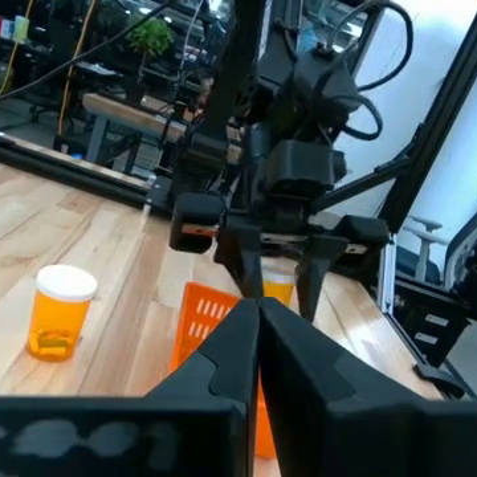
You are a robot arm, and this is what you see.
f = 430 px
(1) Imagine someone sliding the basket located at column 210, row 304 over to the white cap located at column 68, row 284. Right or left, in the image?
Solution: left
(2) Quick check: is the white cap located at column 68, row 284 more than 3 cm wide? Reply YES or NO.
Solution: YES
